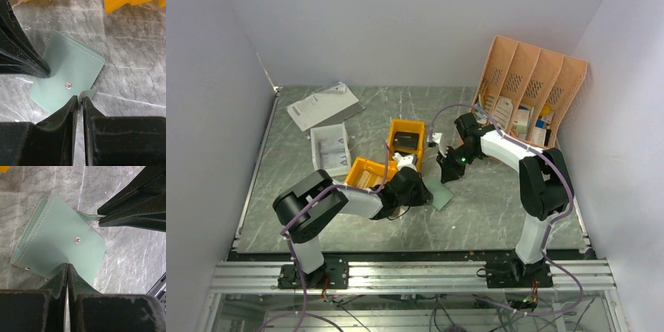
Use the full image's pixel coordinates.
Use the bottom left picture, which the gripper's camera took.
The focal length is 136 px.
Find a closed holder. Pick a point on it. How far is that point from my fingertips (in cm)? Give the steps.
Where the fingertips would meet: at (70, 266), depth ~ 14.9 cm
Closed holder: at (59, 242), depth ~ 14.1 cm
Ahead = object depth - fingertip depth = 14.1 - 14.9 = -0.8 cm
Right of the fingertips ~ -1.1 cm
Down from the fingertips ~ -2.6 cm
Distance = sqrt(ahead**2 + right**2 + down**2) = sqrt((-0.8)**2 + (-1.1)**2 + (-2.6)**2) = 2.9 cm
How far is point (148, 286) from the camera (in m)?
0.347
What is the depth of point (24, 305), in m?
0.032
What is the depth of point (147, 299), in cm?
3.2
